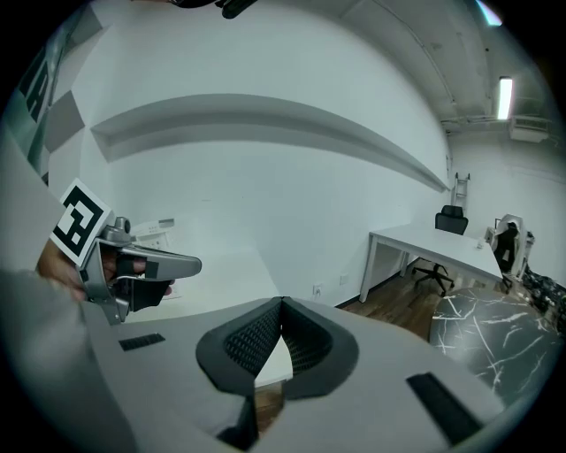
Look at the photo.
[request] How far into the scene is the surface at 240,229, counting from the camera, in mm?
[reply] About 657 millimetres
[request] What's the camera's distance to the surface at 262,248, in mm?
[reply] About 717 millimetres
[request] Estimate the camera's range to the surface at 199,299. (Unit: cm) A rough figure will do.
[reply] About 33 centimetres
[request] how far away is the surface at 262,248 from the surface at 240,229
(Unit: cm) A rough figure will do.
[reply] About 15 centimetres
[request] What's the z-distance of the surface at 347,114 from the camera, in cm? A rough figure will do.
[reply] About 56 centimetres
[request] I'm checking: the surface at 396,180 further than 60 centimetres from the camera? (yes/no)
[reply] Yes
